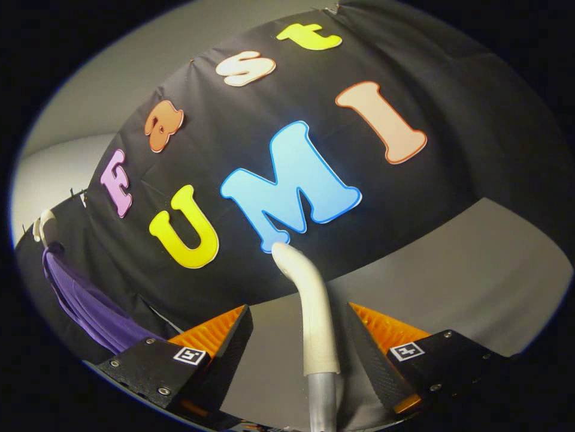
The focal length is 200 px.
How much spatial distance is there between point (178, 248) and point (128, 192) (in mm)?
408

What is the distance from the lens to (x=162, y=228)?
664 mm

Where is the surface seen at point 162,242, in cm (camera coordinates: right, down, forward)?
(-51.0, 11.7, 67.5)

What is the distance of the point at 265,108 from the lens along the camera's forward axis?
516 millimetres

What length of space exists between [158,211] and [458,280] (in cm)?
87.6

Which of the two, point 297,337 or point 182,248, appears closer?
point 297,337

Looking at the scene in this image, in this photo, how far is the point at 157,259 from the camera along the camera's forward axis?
2.278 feet

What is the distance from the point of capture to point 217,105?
53.7cm

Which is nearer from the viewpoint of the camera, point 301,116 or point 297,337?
point 297,337

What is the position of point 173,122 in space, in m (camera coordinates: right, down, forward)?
(-0.437, -0.410, 0.575)

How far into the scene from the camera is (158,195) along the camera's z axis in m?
0.643

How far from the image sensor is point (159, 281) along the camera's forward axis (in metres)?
0.716

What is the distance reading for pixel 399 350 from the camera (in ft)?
0.196

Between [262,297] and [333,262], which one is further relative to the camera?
[262,297]

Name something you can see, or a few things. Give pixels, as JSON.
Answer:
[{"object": "purple garment", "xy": [85, 305]}, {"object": "pale hanger hook", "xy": [44, 225]}]

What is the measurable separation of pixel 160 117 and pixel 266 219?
2.161 feet

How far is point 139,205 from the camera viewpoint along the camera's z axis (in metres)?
0.671

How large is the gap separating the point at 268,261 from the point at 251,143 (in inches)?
16.72
